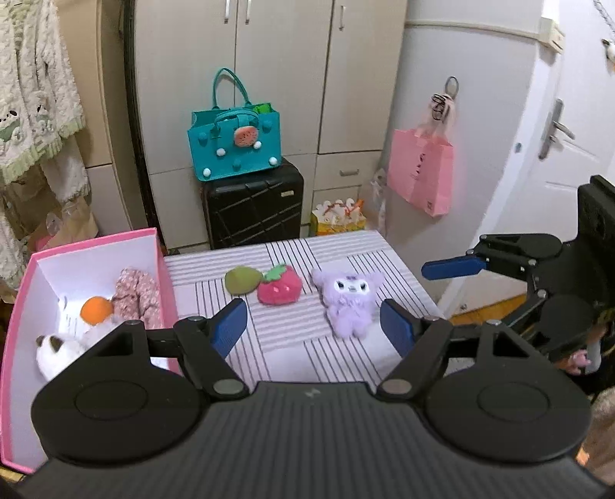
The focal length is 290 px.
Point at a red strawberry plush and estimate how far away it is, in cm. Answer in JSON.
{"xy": [280, 286], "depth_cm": 36.5}
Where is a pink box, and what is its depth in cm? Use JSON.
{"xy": [67, 279], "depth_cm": 28.6}
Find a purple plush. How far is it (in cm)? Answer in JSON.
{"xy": [349, 293], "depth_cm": 36.5}
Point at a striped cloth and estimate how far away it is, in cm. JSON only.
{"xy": [289, 342], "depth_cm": 33.6}
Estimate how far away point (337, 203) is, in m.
1.357
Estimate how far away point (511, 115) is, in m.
0.611
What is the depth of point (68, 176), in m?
0.778
